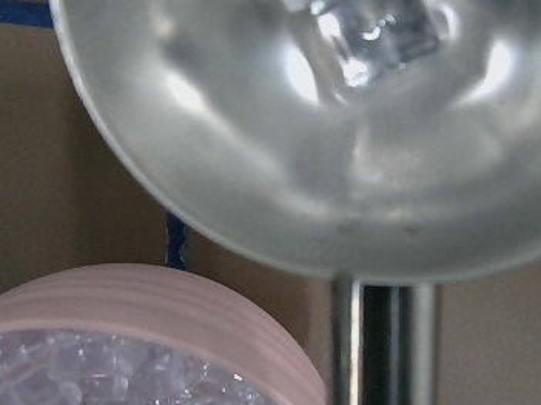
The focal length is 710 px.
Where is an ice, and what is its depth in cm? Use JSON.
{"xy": [375, 22], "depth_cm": 14.1}
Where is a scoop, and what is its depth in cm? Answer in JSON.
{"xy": [372, 127], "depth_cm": 14.1}
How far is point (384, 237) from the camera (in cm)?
12.6
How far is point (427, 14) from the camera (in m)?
0.142
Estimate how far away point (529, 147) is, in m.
0.139
